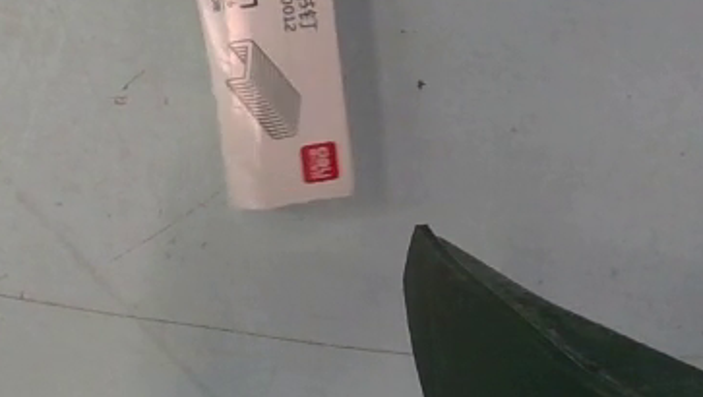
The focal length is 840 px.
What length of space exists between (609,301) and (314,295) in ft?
0.244

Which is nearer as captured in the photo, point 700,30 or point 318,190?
point 318,190

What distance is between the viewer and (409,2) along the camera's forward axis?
0.203m

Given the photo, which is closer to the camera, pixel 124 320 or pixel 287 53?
pixel 287 53

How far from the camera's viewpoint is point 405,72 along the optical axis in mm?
206

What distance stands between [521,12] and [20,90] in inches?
4.81

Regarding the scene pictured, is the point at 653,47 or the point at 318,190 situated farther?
the point at 653,47

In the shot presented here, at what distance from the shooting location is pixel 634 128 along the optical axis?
21.8 cm

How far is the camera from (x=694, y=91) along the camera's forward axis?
0.718ft

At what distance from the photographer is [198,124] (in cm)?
20.0

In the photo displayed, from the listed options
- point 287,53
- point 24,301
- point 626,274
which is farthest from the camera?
point 626,274

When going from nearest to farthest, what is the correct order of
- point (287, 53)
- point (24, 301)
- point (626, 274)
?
point (287, 53) < point (24, 301) < point (626, 274)

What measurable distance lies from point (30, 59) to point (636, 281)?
16.1cm

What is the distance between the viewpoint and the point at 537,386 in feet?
0.323

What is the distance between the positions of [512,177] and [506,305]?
10.6 centimetres

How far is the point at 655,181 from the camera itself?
222 mm

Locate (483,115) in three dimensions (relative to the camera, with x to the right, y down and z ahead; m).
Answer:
(0.031, -0.021, 0.211)

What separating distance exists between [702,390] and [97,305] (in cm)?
15.1

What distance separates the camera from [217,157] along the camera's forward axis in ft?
0.665

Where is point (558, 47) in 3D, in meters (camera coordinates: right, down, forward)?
(0.048, -0.037, 0.211)

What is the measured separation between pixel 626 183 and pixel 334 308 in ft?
0.257

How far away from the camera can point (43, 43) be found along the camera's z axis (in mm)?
190

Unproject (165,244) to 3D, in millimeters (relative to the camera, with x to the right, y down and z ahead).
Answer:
(-47, 12, 205)
